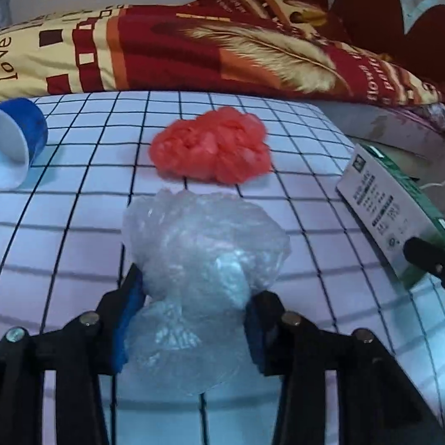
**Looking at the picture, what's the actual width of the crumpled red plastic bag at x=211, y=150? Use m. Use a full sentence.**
A grasp on the crumpled red plastic bag at x=211, y=150 requires a jaw opening of about 0.063 m.

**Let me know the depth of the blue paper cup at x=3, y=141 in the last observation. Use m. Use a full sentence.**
The blue paper cup at x=3, y=141 in the last observation sits 0.197 m from the camera.

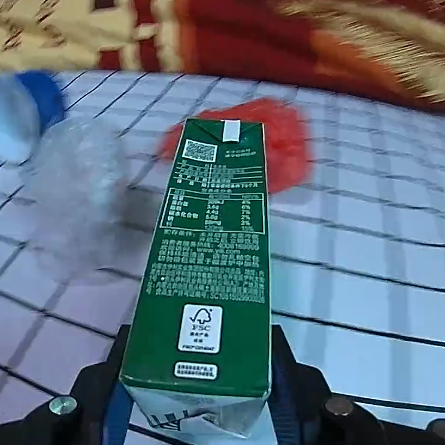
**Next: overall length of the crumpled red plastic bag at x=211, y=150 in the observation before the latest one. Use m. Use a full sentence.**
In the real world, the longest dimension of the crumpled red plastic bag at x=211, y=150 in the observation before the latest one is about 0.100 m.

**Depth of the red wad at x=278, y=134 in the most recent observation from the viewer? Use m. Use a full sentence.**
The range from the camera to the red wad at x=278, y=134 in the most recent observation is 0.224 m.

